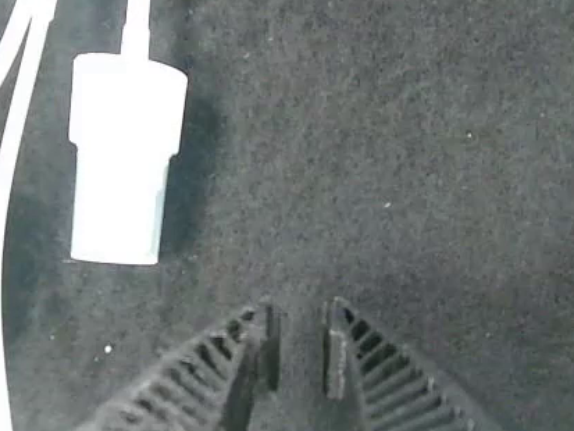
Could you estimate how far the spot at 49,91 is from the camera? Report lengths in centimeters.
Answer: 17
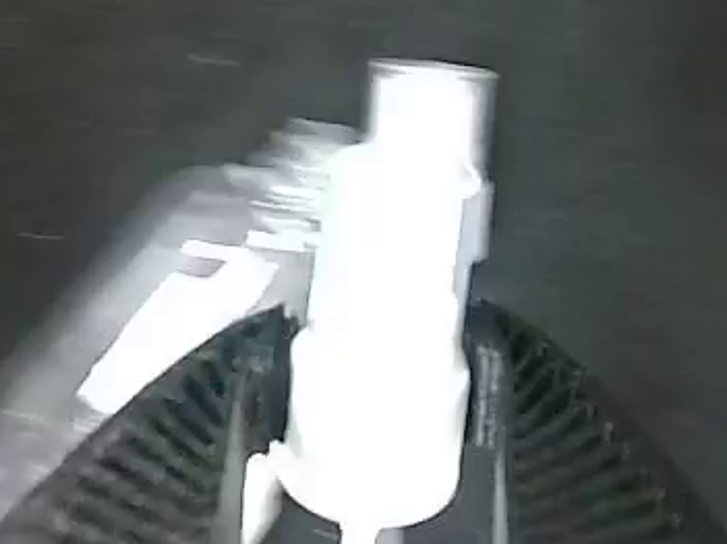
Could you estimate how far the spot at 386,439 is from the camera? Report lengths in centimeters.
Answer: 13
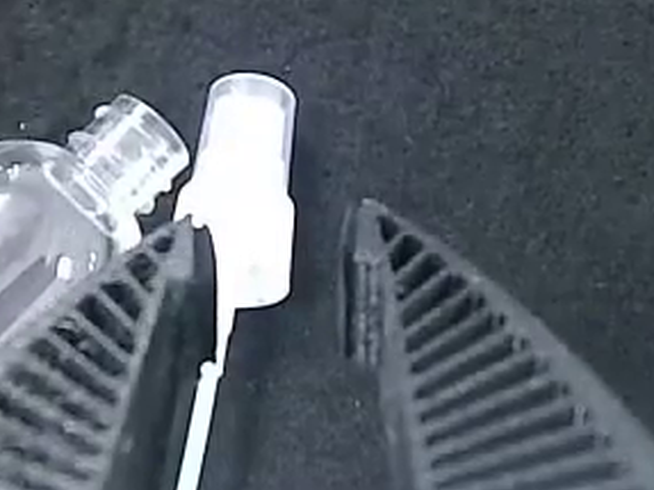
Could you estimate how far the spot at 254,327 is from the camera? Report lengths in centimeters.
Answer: 19
